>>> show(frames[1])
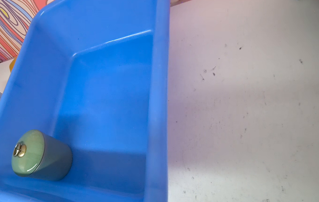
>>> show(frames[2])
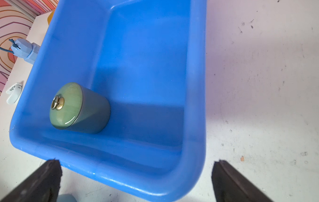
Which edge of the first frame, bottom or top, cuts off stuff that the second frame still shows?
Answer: bottom
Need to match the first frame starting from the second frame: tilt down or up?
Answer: up
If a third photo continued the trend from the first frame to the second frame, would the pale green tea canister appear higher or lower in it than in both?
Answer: higher
